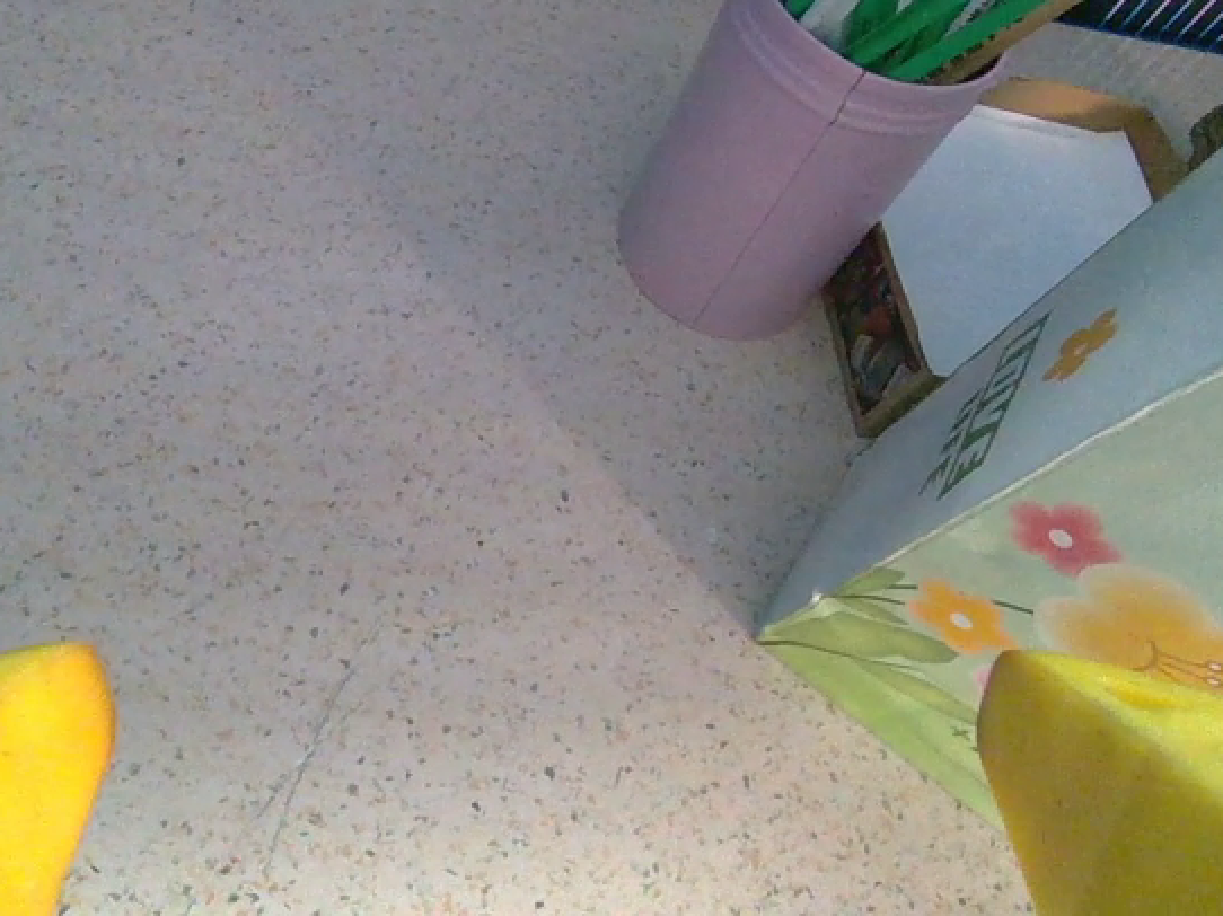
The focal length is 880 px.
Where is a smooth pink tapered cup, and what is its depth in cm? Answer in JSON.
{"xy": [788, 147], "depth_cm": 32.6}
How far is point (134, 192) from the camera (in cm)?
39.0
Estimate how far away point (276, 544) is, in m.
0.322
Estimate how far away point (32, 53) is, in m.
0.419
